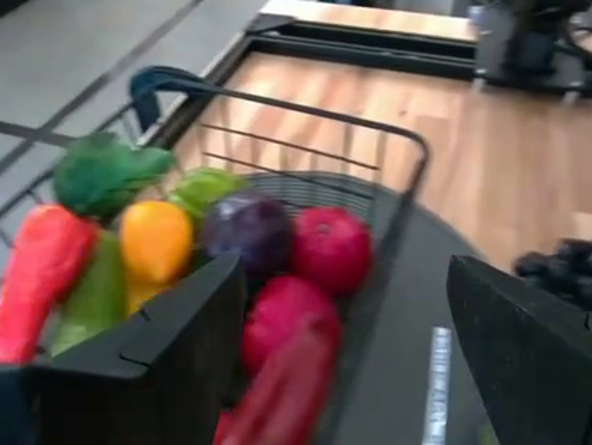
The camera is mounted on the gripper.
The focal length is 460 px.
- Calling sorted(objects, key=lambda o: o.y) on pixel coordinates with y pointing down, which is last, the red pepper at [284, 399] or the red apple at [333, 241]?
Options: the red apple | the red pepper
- the red pepper
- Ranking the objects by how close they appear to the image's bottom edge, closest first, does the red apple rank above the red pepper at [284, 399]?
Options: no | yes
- no
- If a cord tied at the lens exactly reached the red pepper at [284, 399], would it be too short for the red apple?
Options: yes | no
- yes
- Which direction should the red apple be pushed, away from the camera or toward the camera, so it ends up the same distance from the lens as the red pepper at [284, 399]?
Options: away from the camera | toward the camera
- toward the camera
